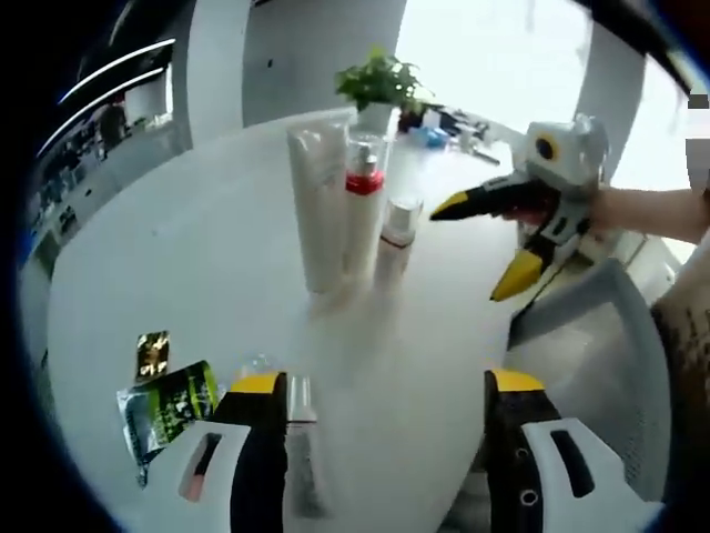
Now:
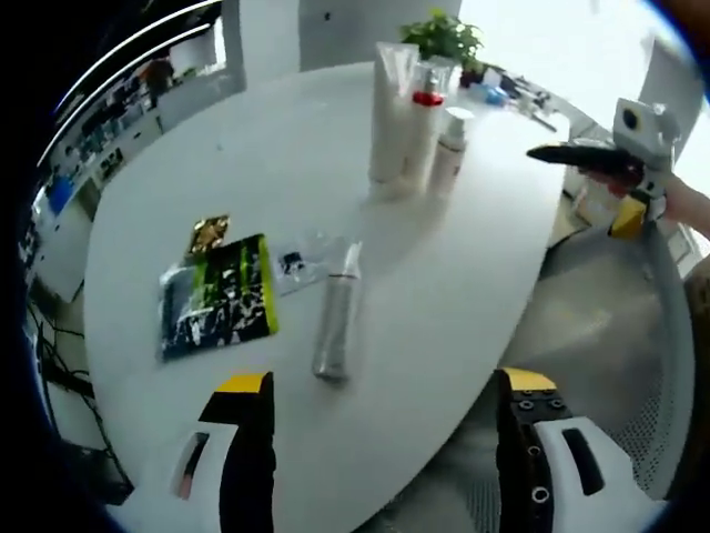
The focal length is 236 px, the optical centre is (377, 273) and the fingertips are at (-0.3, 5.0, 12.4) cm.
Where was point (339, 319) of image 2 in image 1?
[305, 470]
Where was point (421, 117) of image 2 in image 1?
[357, 206]
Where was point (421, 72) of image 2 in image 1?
[354, 150]
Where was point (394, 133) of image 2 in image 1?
[328, 235]
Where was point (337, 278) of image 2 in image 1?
[293, 426]
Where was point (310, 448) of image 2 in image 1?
out of view
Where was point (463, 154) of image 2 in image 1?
[410, 247]
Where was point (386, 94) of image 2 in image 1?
[311, 194]
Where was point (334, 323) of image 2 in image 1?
[301, 473]
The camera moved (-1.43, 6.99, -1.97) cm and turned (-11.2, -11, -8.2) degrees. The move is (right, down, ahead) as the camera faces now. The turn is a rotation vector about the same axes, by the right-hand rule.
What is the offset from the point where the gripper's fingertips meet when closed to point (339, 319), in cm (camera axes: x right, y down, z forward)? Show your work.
In image 1: (305, 470)
Lens distortion: too large to triangulate
Depth by eye ≈ 17.1 cm
Right of the camera = (x - centre x) × depth / focal length = (339 - 377) × 17.1 / 236 = -2.8 cm
Down from the camera = (y - centre y) × depth / focal length = (319 - 273) × 17.1 / 236 = 3.3 cm
Offset = (right, down, depth) - fingertips = (-2.8, 3.3, 17.1) - (-0.3, 5.0, 12.4) = (-2.5, -1.7, 4.7) cm
Would the fingertips close on that exact spot? no
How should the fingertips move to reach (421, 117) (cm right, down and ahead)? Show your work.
In image 1: (357, 206)
Lens distortion: too large to triangulate
Depth by eye ≈ 20.8 cm
Right of the camera ≈ 4.6 cm
Down from the camera ≈ -16.6 cm
Offset = (right, down, depth) - fingertips = (4.6, -16.6, 20.8) - (-0.3, 5.0, 12.4) = (4.9, -21.6, 8.4) cm
Would the fingertips close on that exact spot? no
